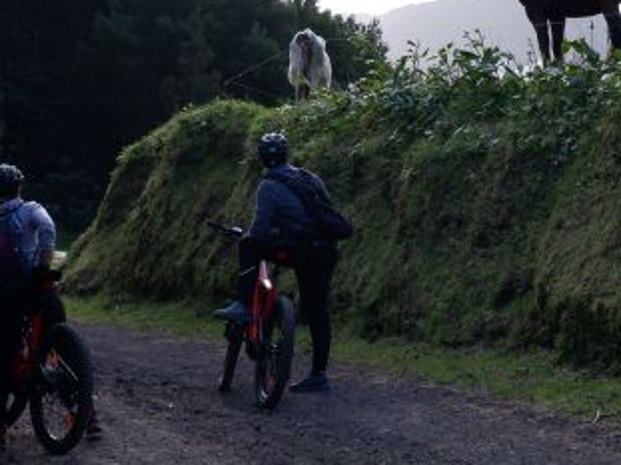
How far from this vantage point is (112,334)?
17.4m

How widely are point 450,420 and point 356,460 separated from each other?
58.0 inches

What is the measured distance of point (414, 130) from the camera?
17236 mm

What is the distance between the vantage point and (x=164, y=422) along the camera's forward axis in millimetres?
10411

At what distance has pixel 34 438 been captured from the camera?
32.7ft

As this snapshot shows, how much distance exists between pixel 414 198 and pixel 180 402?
5.26 metres

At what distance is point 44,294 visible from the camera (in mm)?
9645

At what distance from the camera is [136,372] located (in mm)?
13318

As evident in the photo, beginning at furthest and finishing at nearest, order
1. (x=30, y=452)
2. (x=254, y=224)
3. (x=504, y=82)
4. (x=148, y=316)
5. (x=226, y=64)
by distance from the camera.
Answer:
(x=226, y=64) > (x=148, y=316) > (x=504, y=82) > (x=254, y=224) > (x=30, y=452)

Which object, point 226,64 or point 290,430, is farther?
point 226,64

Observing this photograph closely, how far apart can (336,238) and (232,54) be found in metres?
41.6

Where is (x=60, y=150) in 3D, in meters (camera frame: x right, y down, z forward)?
(-8.74, -2.98, 53.29)

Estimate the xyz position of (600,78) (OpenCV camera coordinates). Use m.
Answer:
(2.92, -1.55, 14.36)

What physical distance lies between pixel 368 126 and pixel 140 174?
26.9 ft

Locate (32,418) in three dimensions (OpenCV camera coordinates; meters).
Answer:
(-1.70, 1.14, 9.53)

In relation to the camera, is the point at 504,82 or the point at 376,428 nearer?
the point at 376,428

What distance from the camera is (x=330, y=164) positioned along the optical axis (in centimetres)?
1824

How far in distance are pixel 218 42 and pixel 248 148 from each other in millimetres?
31553

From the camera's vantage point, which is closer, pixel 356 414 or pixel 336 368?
pixel 356 414

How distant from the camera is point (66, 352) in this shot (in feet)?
31.0

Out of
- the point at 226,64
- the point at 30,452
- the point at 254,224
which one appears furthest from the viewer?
the point at 226,64

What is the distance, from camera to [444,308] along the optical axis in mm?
14019

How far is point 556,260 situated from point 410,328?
2167mm
